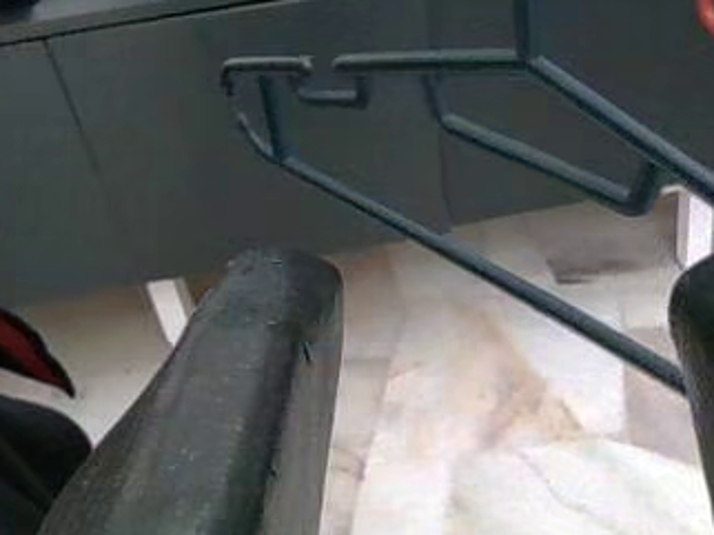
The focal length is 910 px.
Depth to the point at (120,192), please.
The camera is 994mm from the point at (120,192).
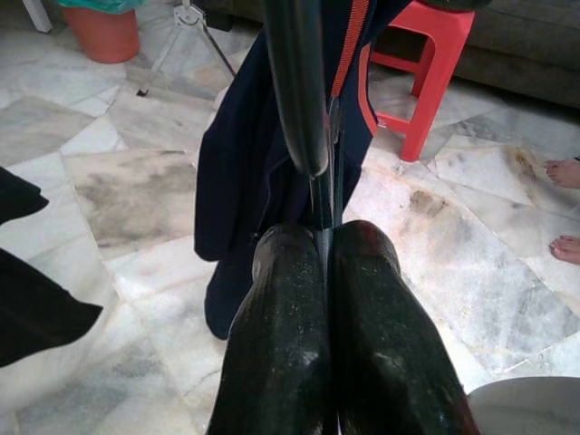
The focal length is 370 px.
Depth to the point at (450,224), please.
The camera is 1054mm from the point at (450,224).
